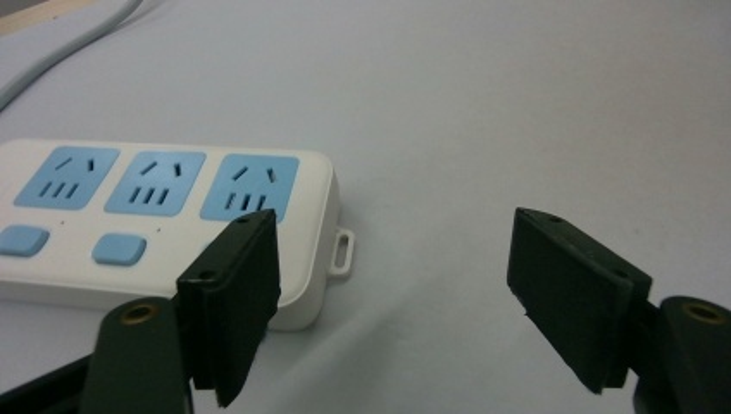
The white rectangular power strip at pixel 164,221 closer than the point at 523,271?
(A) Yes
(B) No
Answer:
B
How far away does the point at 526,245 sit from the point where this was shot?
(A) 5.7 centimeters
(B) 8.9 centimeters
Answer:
B
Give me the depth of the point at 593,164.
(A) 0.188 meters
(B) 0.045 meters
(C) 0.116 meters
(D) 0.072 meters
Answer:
A
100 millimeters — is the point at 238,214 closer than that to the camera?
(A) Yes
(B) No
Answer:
B
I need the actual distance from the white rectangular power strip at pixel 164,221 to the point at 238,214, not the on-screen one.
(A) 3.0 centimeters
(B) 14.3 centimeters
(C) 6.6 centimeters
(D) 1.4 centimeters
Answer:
A
